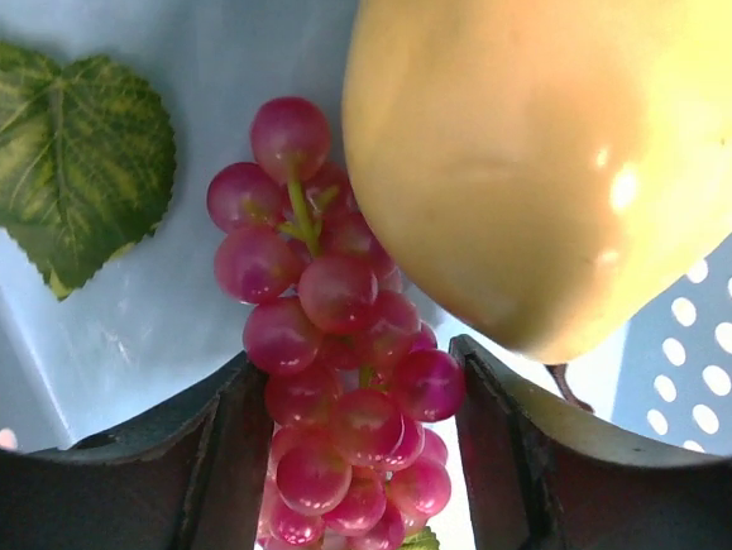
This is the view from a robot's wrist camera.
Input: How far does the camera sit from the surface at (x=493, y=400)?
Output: 9.7 cm
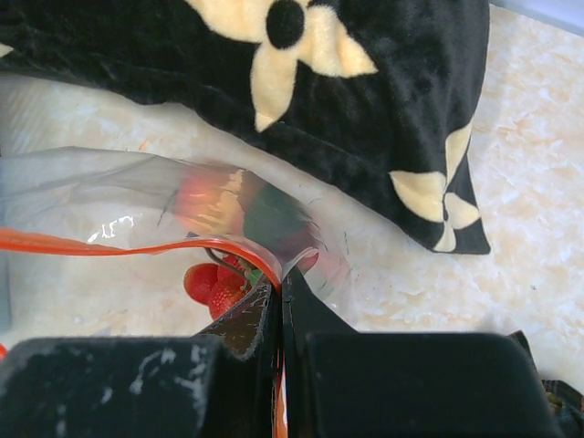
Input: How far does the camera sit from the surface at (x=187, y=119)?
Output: 39.6 cm
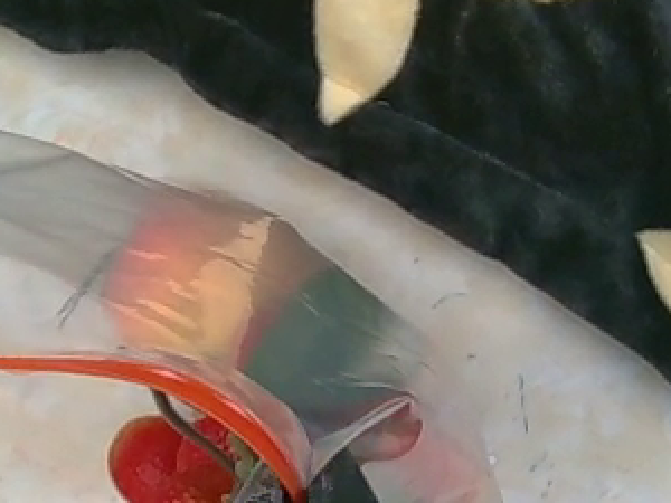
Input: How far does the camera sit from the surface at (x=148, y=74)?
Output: 42.4 cm
